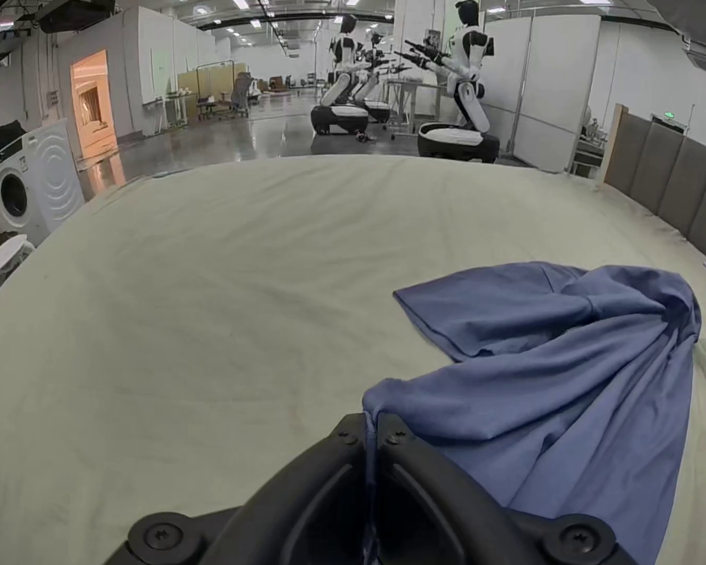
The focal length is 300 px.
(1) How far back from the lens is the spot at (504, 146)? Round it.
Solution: 315 centimeters
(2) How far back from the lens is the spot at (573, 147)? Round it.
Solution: 210 centimeters
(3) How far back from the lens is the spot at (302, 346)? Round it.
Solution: 27 centimeters
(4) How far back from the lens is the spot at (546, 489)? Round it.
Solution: 13 centimeters
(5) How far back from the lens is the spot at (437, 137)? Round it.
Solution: 229 centimeters
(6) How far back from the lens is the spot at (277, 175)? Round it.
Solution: 69 centimeters
